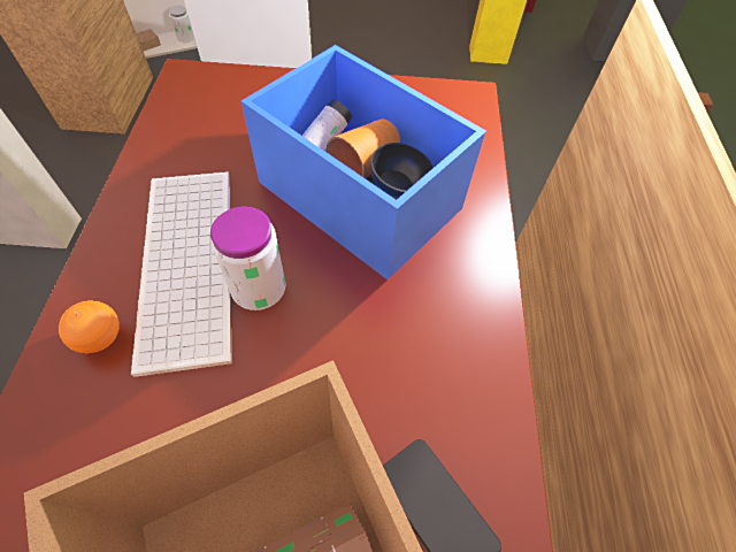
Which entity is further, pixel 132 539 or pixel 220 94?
pixel 220 94

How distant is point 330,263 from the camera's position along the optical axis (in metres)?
0.757

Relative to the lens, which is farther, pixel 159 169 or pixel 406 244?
pixel 159 169

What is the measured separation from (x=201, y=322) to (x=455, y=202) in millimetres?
435

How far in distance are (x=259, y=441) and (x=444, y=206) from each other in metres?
0.441

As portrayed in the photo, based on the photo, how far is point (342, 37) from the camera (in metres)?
2.474

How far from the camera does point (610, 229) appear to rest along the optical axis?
909mm

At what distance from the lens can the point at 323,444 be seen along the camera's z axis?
23.83 inches

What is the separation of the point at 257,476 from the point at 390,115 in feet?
1.893

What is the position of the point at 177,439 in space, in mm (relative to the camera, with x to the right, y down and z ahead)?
(-157, 135, 394)

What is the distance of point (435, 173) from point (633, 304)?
441 millimetres

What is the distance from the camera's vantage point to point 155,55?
232.9 centimetres

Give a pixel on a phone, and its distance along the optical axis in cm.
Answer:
(437, 504), 56.8 cm

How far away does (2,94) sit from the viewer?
214.0 centimetres

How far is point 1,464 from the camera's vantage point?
22.94 inches

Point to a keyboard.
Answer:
(183,278)

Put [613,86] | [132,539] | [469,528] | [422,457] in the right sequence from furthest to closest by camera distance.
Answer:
[613,86] → [422,457] → [469,528] → [132,539]

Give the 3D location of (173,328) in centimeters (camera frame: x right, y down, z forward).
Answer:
(-27.4, 7.3, 66.9)

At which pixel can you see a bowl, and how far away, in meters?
[398, 168], 0.767 meters

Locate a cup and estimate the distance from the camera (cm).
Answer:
(362,145), 72.4 cm

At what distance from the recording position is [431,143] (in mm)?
763
